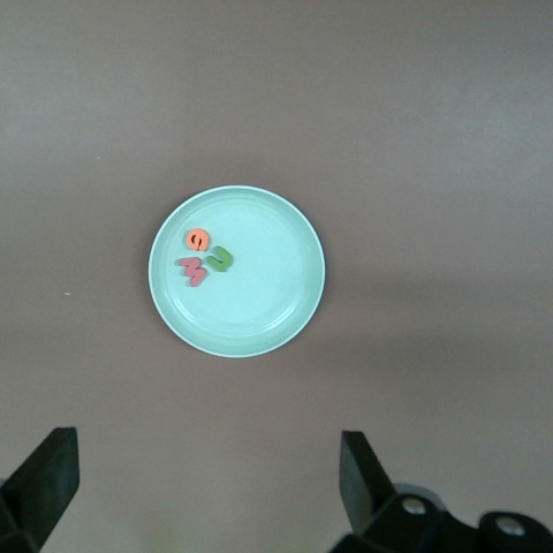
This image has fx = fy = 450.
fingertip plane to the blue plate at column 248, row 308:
37 centimetres
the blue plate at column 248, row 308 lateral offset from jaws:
2 centimetres to the right
